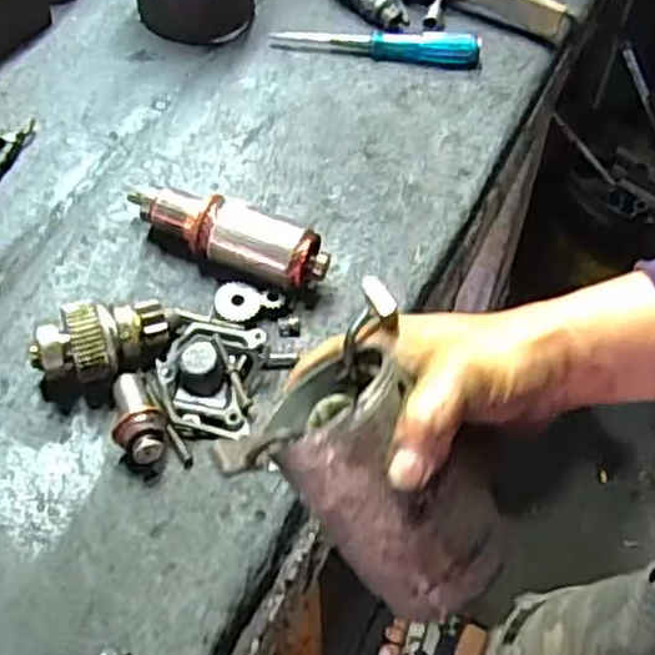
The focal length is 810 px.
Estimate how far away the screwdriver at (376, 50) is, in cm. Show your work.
Edges: (274, 34), (480, 55)
True size across the view ≈ 19.8 cm
Size in the image = sqrt((480 - 274)^2 + (55 - 34)^2) = 207 px
Depth = focal length * true size / size in the image = 810 * 19.8 / 207 = 77.5 cm
